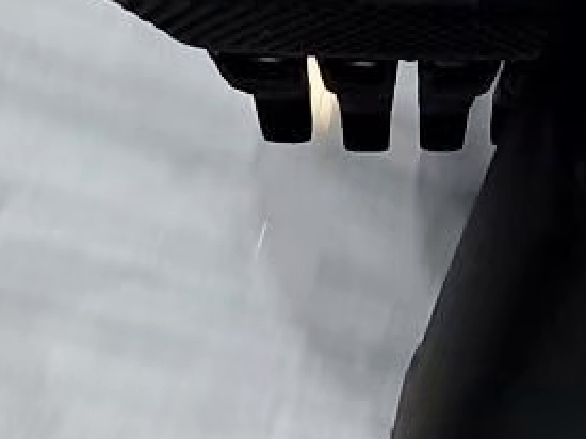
- Estimate the distance between the camera and pixel (135,218). Use centimeters. Just the number.
= 77.0
- I'd like the distance from the camera to pixel (327,416). Use centimeters. Just the number.
= 69.2
- Please tell me whether pixel (84,286) or pixel (54,9) is farther from the camera.
= pixel (54,9)
- Guess how far pixel (322,246) is from the lens. Use centimeters. Just the number.
= 81.0
- What's farther from the viewpoint: pixel (480,35) or pixel (165,107)?
= pixel (165,107)
